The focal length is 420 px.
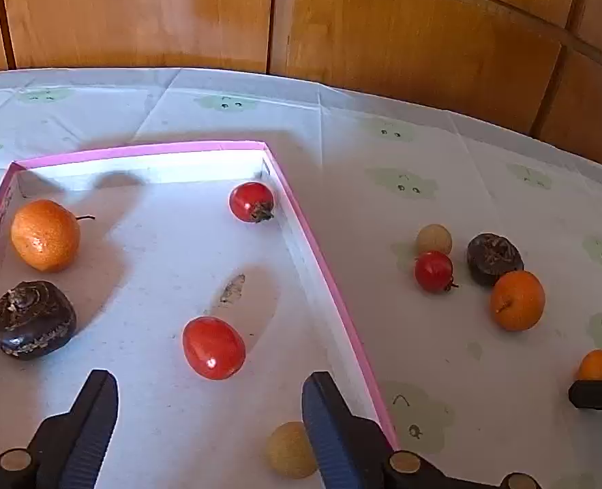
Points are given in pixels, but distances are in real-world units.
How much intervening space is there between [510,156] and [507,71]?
128mm

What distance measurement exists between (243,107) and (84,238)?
229mm

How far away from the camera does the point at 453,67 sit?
0.49 m

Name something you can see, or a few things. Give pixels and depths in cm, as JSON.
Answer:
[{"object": "red tomato", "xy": [213, 347], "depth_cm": 17.7}, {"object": "pink tray", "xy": [279, 316], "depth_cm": 22.4}]

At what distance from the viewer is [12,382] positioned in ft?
0.52

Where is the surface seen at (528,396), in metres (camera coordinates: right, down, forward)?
(0.146, 0.089, 0.222)

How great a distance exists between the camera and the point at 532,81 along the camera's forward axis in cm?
48.6

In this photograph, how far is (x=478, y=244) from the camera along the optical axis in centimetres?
28.9

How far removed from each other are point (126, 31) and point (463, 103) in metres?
0.45

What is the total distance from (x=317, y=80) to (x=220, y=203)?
301 millimetres

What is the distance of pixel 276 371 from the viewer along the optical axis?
7.84 inches

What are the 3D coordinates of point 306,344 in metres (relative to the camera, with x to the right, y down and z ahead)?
(0.004, 0.052, 0.214)

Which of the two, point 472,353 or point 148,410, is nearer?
point 148,410

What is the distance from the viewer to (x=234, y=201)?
0.862 feet

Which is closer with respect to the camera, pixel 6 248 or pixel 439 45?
pixel 6 248

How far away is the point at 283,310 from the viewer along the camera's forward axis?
0.745ft

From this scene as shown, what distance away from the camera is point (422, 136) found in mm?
432
